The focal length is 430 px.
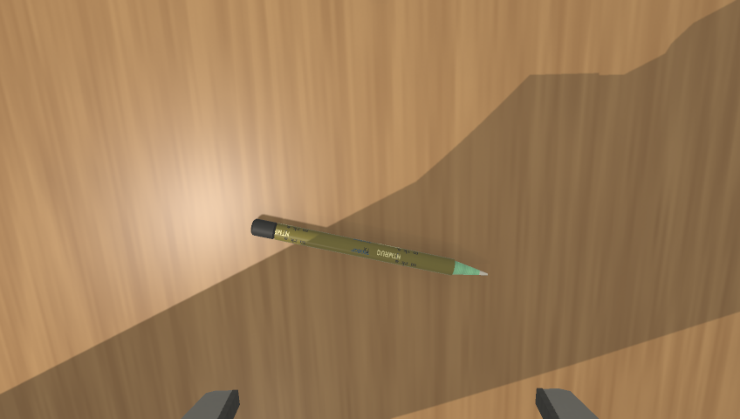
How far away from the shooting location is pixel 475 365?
0.746ft

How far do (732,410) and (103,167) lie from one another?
1.127ft

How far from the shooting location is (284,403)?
0.24 meters

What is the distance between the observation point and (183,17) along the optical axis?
0.19 metres

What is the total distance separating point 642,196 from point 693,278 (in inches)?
2.01

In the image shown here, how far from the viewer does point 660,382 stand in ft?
0.75

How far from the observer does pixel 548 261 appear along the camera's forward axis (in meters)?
0.21

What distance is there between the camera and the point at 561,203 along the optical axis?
0.20 meters

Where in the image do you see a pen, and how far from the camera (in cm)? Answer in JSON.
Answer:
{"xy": [360, 248], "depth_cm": 20.4}

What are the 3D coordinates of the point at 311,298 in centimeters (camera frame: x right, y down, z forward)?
(-3.0, 4.5, 21.9)

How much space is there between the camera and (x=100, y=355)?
0.23 metres

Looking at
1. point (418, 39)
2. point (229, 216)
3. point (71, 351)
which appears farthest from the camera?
point (71, 351)

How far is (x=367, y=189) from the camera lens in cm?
20.4

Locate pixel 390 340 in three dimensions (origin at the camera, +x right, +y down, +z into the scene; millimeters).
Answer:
(11, 67, 225)

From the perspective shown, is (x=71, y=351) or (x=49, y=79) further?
(x=71, y=351)

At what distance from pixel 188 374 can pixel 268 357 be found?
45 mm

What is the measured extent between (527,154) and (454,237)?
0.05 m

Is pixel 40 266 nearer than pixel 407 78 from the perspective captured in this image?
No
